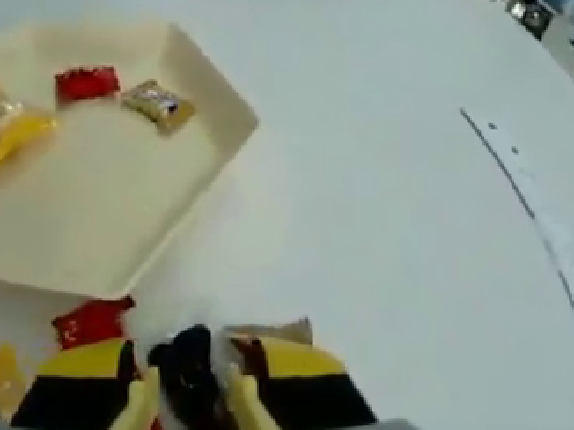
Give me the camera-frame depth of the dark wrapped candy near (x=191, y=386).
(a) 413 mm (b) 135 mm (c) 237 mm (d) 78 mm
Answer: (b)
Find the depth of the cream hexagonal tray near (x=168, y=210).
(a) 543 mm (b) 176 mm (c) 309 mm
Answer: (b)
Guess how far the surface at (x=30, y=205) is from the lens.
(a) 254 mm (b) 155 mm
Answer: (b)
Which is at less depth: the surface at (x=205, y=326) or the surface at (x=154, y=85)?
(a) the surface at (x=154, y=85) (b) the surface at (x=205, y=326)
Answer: (b)
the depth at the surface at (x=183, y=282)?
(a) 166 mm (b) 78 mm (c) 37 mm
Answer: (a)
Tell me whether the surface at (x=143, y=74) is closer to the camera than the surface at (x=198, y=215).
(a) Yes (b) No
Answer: (b)
